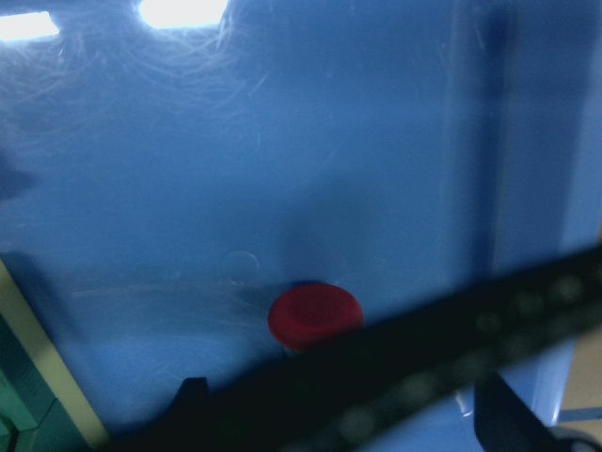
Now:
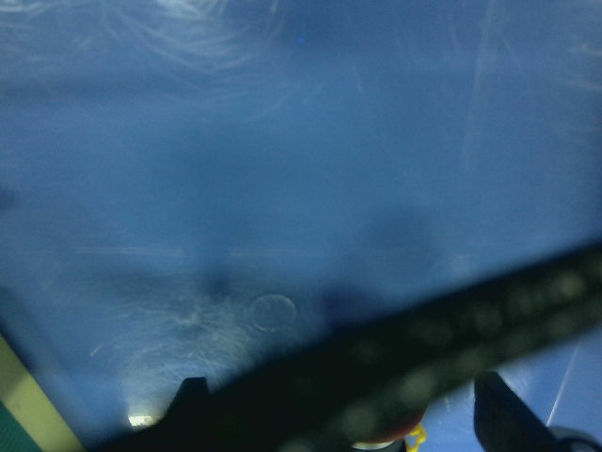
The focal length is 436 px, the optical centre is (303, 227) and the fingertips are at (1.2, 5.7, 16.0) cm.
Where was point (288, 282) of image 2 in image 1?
[250, 240]
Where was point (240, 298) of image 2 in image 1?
[213, 256]
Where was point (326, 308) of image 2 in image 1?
[281, 257]
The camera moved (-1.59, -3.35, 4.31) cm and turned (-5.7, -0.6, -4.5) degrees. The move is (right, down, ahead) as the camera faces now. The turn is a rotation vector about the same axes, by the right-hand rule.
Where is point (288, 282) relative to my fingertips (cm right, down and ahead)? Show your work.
Same point in image 1: (250, 240)
Lens distortion: small
With the camera's turn undone = (250, 240) rotated by (5.7, 0.6, 4.5) degrees = (255, 193)
Parallax in y = 193 - 282 = -89 px
Pixels from centre = 193 - 227 = -34 px
Depth = (focal length * move down - pixels from centre * move ahead) / parallax = (436 * (-3.35) - (-34) * 4.31) / (-89) = (-1460.6 - (-146.54)) / (-89) = -1314.06 / (-89) = 14.8 cm
Right of the camera = (x - centre x) * depth / focal length = (288 - 303) * 14.8 / 436 = -0.5 cm
Down from the camera = (y - centre y) * depth / focal length = (282 - 227) * 14.8 / 436 = 1.9 cm
Offset = (right, down, depth) - fingertips = (-0.5, 1.9, 14.8) - (1.2, 5.7, 16.0) = (-1.7, -3.8, -1.2) cm
Between the fingers? no
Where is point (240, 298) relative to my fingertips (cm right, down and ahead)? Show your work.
Same point in image 1: (213, 256)
Lens distortion: small
With the camera's turn undone = (213, 256) rotated by (5.7, 0.6, 4.5) degrees = (218, 206)
Parallax in y = 206 - 298 = -92 px
Pixels from centre = 206 - 227 = -21 px
Depth = (focal length * move down - pixels from centre * move ahead) / parallax = (436 * (-3.35) - (-21) * 4.31) / (-92) = (-1460.6 - (-90.51)) / (-92) = -1370.09 / (-92) = 14.9 cm
Right of the camera = (x - centre x) * depth / focal length = (240 - 303) * 14.9 / 436 = -2.2 cm
Down from the camera = (y - centre y) * depth / focal length = (298 - 227) * 14.9 / 436 = 2.4 cm
Offset = (right, down, depth) - fingertips = (-2.2, 2.4, 14.9) - (1.2, 5.7, 16.0) = (-3.4, -3.3, -1.1) cm
Between the fingers? no
